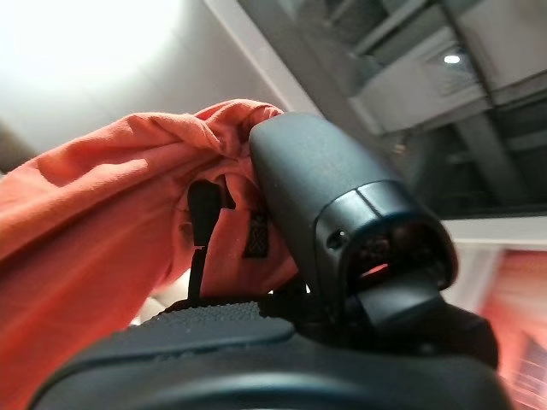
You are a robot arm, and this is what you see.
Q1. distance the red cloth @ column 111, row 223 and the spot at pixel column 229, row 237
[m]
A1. Around 0.049 m.

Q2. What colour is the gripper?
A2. The gripper is black.

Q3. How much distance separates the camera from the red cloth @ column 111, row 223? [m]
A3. Around 0.100 m.

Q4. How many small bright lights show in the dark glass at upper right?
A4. There is one small bright light.

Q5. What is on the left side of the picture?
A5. It is a crumpled orange-red cloth, possibly a garment.

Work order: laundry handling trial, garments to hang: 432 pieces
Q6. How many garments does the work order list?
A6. 432 pieces

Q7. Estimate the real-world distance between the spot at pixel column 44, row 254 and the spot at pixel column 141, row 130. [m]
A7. Around 0.057 m.

